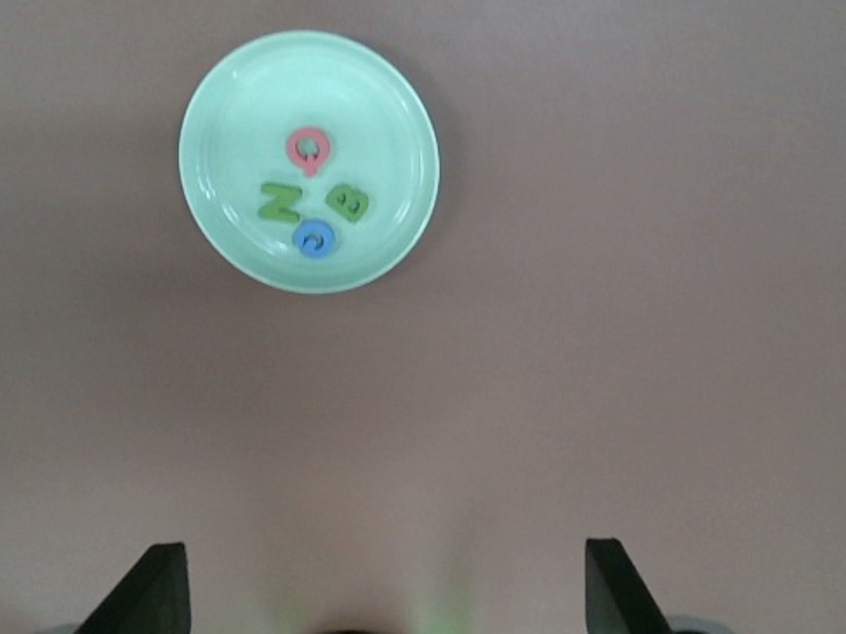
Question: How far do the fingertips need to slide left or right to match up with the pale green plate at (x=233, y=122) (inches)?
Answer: 5.4 in left

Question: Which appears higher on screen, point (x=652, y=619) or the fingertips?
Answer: the fingertips

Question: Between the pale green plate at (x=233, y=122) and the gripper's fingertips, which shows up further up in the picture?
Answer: the pale green plate at (x=233, y=122)

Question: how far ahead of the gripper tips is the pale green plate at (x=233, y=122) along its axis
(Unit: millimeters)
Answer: ~377 mm

